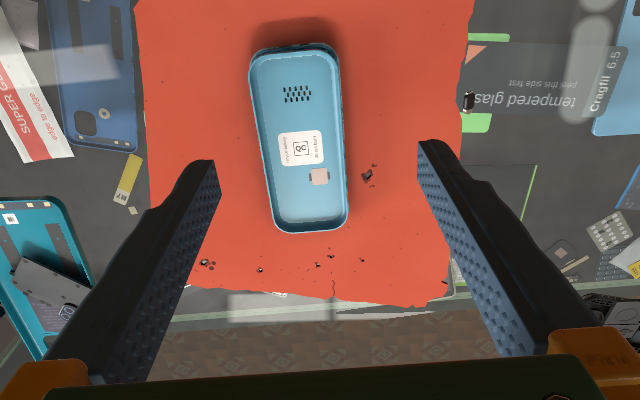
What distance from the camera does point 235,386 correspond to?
0.061 meters

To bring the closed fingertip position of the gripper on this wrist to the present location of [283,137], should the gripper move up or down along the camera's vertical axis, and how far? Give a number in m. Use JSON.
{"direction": "up", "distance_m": 0.023}

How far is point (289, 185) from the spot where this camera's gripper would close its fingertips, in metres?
0.085

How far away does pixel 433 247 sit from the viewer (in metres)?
0.284

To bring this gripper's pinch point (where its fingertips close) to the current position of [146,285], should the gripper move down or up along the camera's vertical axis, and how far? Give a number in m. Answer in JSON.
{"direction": "down", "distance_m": 0.034}

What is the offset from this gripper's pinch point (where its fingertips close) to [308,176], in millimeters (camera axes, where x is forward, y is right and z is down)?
(80, -6, -1)

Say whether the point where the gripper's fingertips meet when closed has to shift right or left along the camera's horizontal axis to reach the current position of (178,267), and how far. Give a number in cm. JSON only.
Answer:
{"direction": "left", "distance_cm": 3.9}

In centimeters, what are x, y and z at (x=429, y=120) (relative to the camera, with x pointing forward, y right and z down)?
(23.8, 6.3, -4.6)

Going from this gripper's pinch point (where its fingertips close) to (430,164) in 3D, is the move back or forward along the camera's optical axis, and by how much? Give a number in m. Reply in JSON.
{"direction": "back", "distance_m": 0.024}

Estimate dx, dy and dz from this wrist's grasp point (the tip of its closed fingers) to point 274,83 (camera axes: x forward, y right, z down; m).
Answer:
(0.052, -0.023, -0.049)

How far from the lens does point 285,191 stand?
0.253 meters

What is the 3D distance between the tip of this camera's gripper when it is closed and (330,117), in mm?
71

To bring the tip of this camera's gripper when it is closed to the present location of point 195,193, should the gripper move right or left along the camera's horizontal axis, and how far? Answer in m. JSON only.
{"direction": "left", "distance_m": 0.041}

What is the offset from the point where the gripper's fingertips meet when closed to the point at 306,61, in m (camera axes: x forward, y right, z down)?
(0.047, -0.006, -0.059)

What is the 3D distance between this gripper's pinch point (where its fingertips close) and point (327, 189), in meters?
0.085

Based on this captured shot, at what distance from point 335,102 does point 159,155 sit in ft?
0.363

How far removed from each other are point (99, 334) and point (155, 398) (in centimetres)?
3.4

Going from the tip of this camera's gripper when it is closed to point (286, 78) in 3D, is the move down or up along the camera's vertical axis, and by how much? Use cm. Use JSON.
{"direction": "up", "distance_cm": 5.2}

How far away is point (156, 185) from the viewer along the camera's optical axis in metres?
0.257

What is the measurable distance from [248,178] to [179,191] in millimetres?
115
